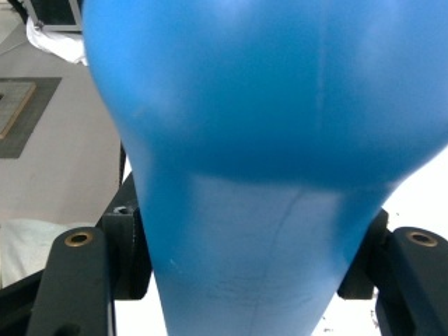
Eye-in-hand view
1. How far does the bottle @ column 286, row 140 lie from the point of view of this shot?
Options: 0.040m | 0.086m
0.040m
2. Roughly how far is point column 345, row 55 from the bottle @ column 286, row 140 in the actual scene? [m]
0.012m
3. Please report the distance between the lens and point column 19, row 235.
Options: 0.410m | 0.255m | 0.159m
0.410m
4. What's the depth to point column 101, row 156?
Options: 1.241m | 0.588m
1.241m
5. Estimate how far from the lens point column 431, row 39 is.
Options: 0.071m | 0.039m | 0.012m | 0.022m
0.039m
